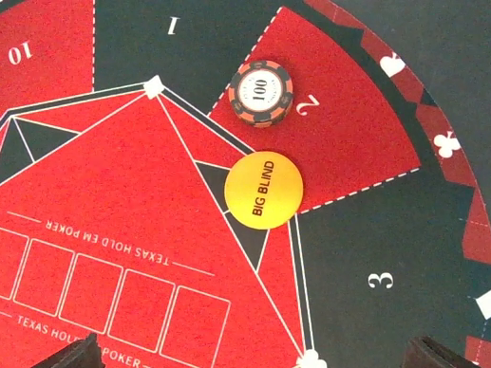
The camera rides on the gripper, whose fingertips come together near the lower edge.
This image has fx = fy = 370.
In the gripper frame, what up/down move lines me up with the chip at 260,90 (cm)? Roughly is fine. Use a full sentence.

The TCP, moving up or down in gripper coordinates to center on the chip at 260,90, needs to go 5 centimeters up.

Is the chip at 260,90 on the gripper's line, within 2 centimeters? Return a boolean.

False

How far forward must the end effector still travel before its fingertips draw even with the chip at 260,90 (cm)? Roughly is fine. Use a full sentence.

The remaining forward travel before the fingers are even with the chip at 260,90 is 17 centimeters.

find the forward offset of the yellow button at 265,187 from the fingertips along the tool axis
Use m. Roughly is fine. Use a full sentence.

In the pointing direction, the distance still to close between the jaws and the yellow button at 265,187 is 0.15 meters.

